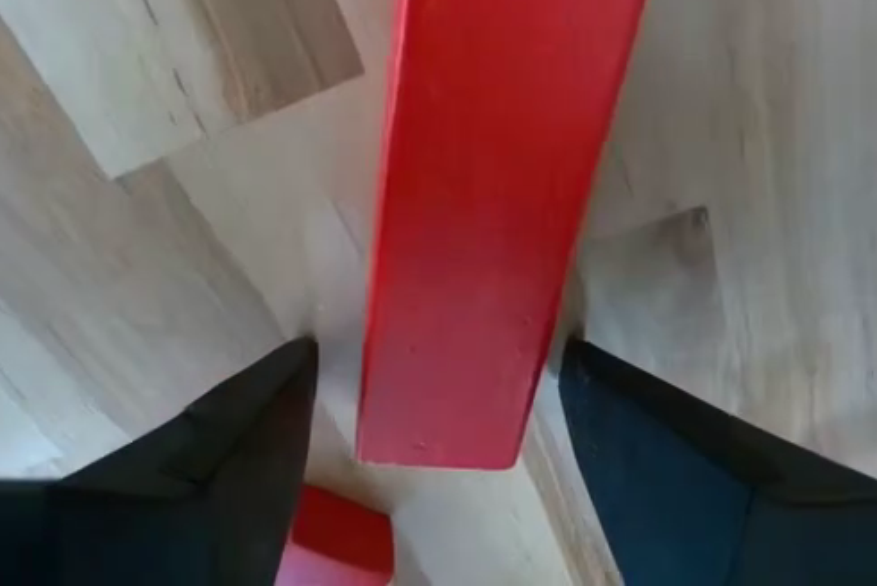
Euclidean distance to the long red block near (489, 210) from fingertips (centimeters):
4.3
